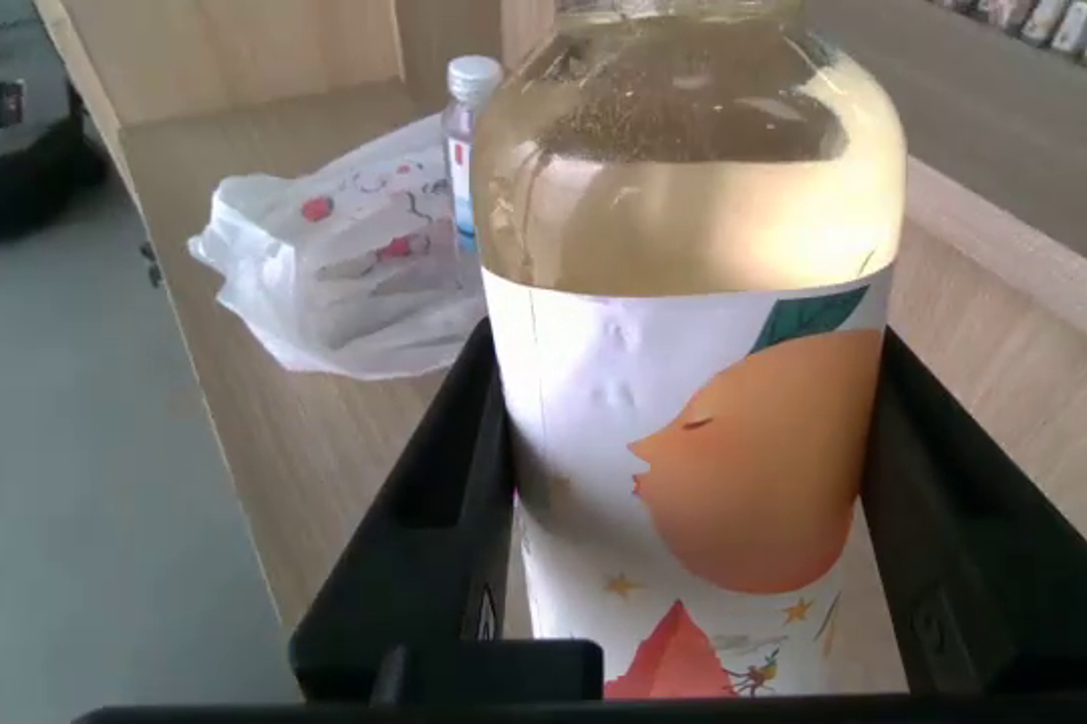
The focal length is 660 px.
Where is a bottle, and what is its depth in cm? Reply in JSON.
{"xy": [689, 342], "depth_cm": 8.2}
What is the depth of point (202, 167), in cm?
67.4
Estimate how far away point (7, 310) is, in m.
1.482
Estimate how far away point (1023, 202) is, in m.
0.265
